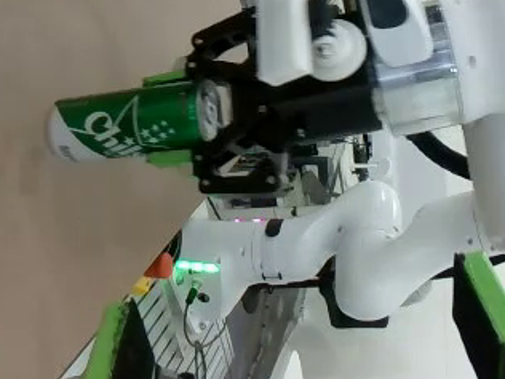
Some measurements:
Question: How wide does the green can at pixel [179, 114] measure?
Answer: 4.9 centimeters.

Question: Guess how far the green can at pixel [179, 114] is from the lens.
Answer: 39.4 centimeters.

